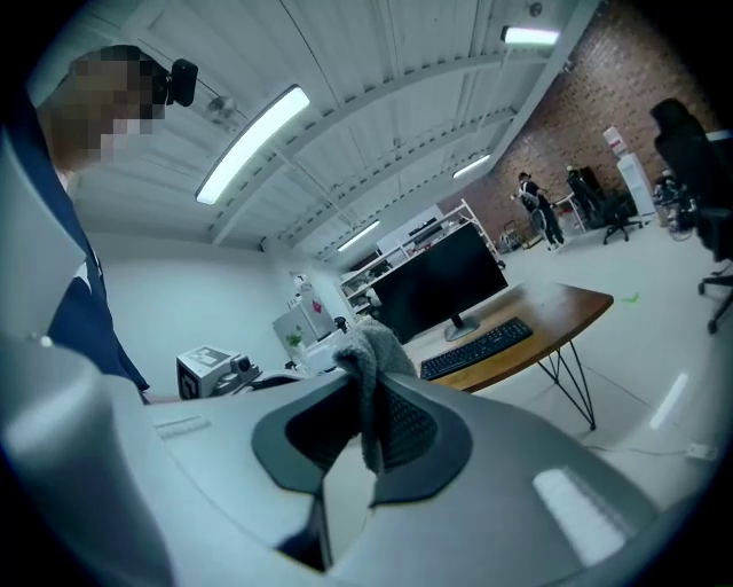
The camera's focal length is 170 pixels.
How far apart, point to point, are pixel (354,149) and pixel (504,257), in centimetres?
448.2 cm

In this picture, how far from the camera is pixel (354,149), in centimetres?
199.3 cm

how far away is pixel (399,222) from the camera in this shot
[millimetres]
3929 mm

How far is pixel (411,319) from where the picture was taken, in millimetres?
901 mm

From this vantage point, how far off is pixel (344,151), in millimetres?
1947 mm

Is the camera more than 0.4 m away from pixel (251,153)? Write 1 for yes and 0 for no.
1

